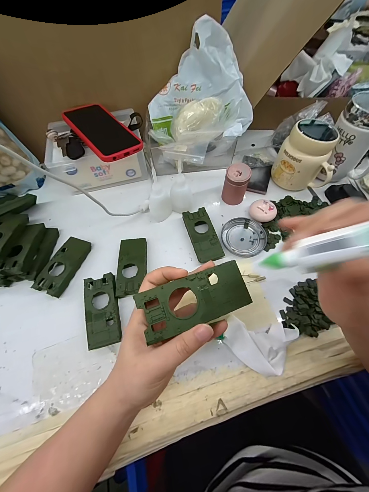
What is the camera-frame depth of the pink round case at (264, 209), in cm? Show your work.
Opposite edges: (248, 211), (277, 211)
Physical span parallel to the image plane ≈ 5.4 cm
Span in the image = 277 - 248 = 29 px
Focal length ≈ 200 px
Distance = focal length · physical span / span in the image = 200 · 5.4 / 29 = 37.2 cm
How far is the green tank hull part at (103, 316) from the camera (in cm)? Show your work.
Opposite edges: (97, 279), (105, 347)
Physical span parallel to the image plane ≈ 10.5 cm
Span in the image = √((105 - 97)² + (347 - 279)²) = 68 px
Distance = focal length · physical span / span in the image = 200 · 10.5 / 68 = 30.9 cm
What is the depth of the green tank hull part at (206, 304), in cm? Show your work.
Opposite edges: (144, 331), (249, 292)
Physical span parallel to the image plane ≈ 10.4 cm
Span in the image = √((249 - 144)² + (331 - 292)²) = 112 px
Distance = focal length · physical span / span in the image = 200 · 10.4 / 112 = 18.6 cm
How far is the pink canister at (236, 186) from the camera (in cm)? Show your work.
Opposite edges: (241, 162), (227, 204)
Physical span parallel to the image plane ≈ 8.5 cm
Span in the image = √((241 - 227)² + (204 - 162)²) = 44 px
Distance = focal length · physical span / span in the image = 200 · 8.5 / 44 = 38.6 cm
